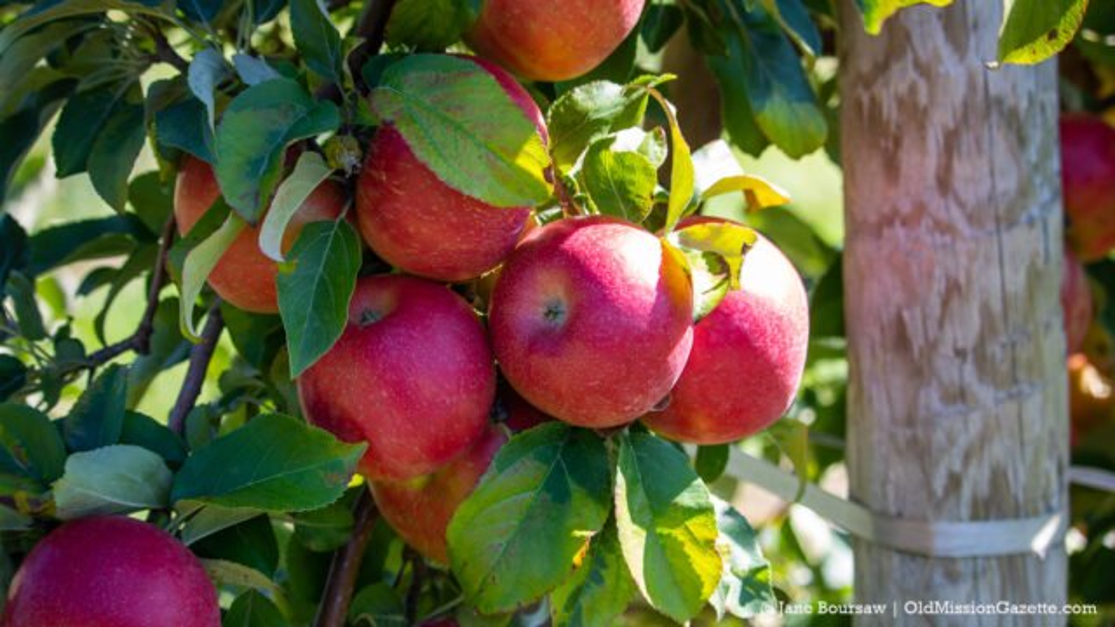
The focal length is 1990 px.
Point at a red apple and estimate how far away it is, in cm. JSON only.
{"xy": [436, 208], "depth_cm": 74.3}
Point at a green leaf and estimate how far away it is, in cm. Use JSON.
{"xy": [269, 467], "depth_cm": 76.0}
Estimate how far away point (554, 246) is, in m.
0.756
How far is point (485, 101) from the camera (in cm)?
73.2
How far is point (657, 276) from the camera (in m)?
0.747
